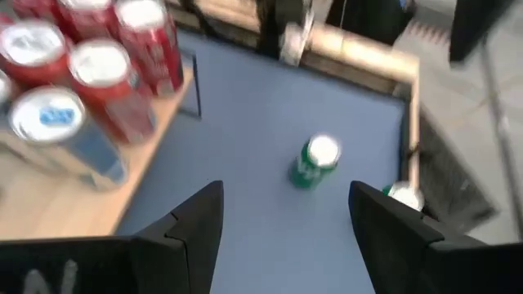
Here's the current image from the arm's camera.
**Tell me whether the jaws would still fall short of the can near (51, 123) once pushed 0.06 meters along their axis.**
Yes

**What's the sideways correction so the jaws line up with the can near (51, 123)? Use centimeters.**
Left: 18.4 centimeters

